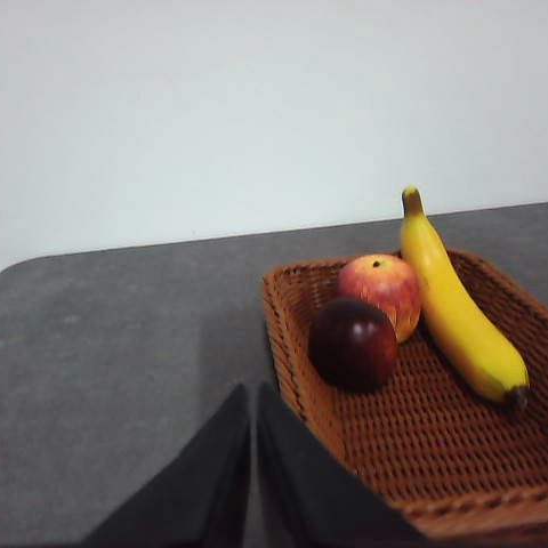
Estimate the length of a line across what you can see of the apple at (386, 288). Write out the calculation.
True size: about 6.9 cm
Edge pixels: (351, 260), (419, 315)
Size in the image = sqrt((419 - 351)^2 + (315 - 260)^2) = 87 px
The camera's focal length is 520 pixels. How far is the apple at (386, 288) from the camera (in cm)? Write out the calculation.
Distance = focal length * true size / size in the image = 520 * 6.9 / 87 = 41.2 cm
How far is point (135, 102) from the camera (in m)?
0.650
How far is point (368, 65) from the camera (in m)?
0.662
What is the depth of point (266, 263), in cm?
63.8
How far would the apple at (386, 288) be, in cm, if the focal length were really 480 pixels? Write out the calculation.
Distance = focal length * true size / size in the image = 480 * 6.9 / 87 = 38.1 cm
